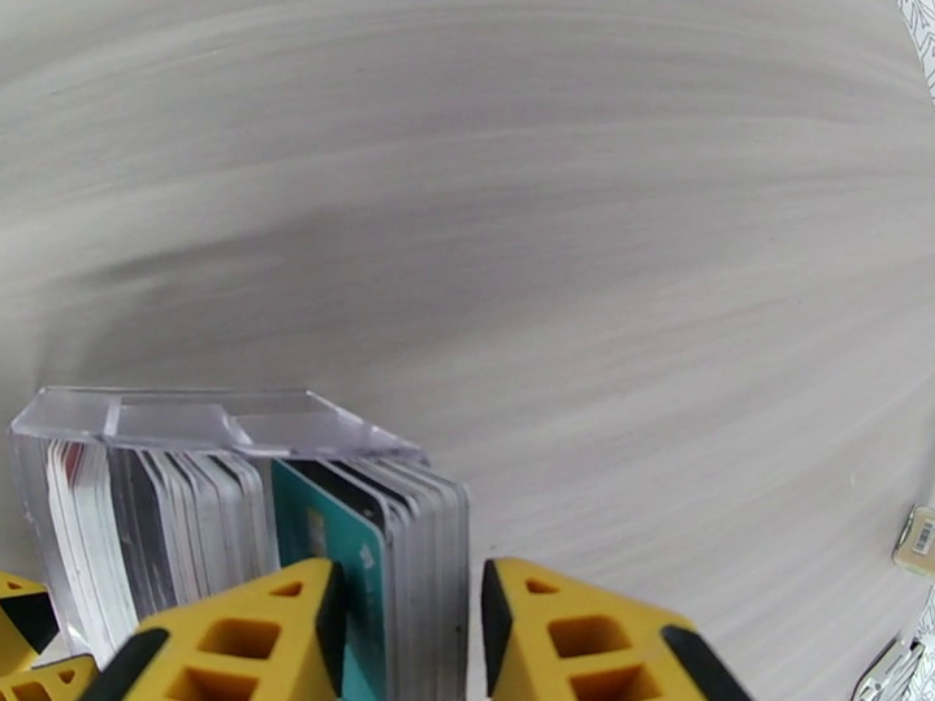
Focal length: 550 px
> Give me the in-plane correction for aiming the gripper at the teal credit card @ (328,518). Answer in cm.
Approximately 1.9 cm left and 1.2 cm up.
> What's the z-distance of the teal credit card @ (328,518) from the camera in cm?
The camera is 8.9 cm from the teal credit card @ (328,518).
